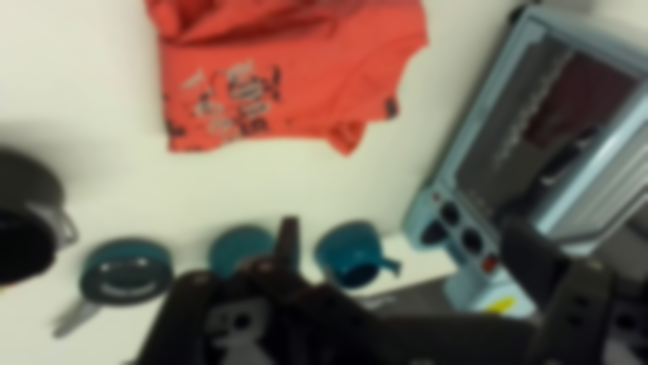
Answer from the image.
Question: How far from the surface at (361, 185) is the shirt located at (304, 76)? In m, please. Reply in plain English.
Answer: It comes to 0.248 metres.

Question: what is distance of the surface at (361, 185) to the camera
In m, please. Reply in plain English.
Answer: It's roughly 0.580 metres from the lens.

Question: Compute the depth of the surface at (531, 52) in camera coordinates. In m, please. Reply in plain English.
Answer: About 0.449 metres from the camera.

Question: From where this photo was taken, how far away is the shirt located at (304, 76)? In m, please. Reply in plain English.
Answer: Looks like 0.371 metres.

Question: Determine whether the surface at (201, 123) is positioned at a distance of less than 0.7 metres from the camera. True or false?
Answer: true

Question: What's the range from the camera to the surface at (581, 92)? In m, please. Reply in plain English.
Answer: The surface at (581, 92) sits about 0.410 metres away.

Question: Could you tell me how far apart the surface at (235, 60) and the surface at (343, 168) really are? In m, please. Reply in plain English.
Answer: Around 0.253 metres, point to point.

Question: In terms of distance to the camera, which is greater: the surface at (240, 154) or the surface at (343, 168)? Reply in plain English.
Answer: The surface at (343, 168), it's more distant.

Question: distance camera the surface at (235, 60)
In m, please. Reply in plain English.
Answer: The surface at (235, 60) sits about 0.324 metres away.

